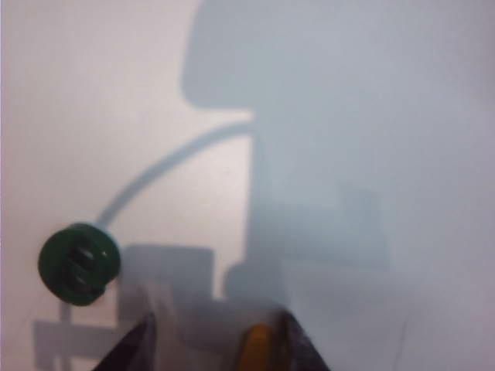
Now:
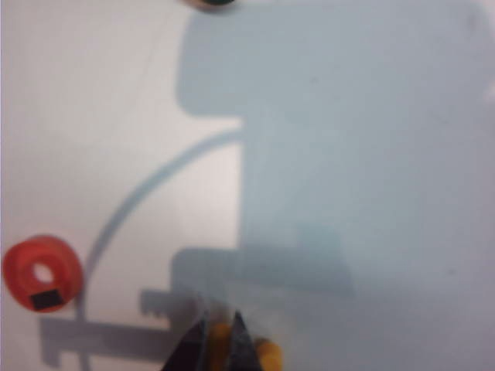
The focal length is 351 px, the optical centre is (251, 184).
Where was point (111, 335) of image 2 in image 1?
out of view
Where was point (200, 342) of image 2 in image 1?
on the gripper
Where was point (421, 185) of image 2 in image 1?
out of view
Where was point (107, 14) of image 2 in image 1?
out of view
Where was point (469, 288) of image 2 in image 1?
out of view
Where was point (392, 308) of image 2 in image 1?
out of view
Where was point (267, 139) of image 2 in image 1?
out of view
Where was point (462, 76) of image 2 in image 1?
out of view
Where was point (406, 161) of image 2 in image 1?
out of view
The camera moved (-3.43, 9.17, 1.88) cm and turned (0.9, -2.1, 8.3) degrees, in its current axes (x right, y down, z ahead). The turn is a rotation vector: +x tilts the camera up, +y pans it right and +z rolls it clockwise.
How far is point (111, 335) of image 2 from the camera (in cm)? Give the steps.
In image 1: out of view, so can't triangulate
Depth ≈ 11.6 cm
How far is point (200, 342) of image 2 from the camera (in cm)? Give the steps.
In image 1: it moves with the camera, so can't triangulate
Depth ≈ 8.2 cm
